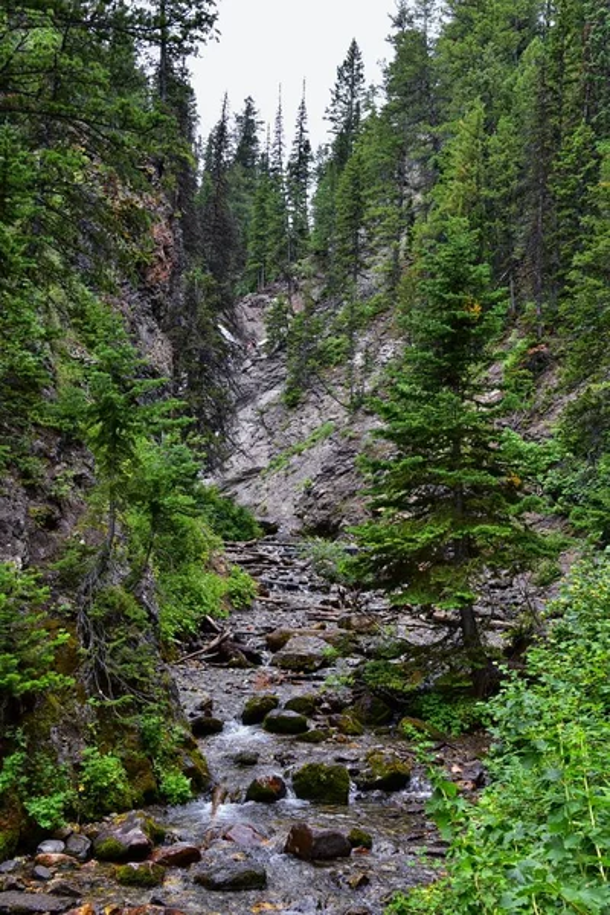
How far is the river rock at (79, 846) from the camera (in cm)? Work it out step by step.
Endpoints: (79, 833), (80, 861)
True size ~ 27.1 cm
Apparent size = sqrt((80 - 79)**2 + (861 - 833)**2) = 28 px
Focal length ~ 670 px
Depth = focal length * true size / apparent size = 670 * 27.1 / 28 = 648.5 cm
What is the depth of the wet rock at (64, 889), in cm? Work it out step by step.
Endpoints: (48, 888), (81, 894)
True size ~ 29.4 cm
Apparent size = sqrt((81 - 48)**2 + (894 - 888)**2) = 34 px
Depth = focal length * true size / apparent size = 670 * 29.4 / 34 = 579.4 cm
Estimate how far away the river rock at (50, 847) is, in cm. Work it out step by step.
Endpoints: (37, 846), (64, 846)
True size ~ 26.3 cm
Apparent size = 64 - 37 = 27 px
Depth = focal length * true size / apparent size = 670 * 26.3 / 27 = 652.6 cm
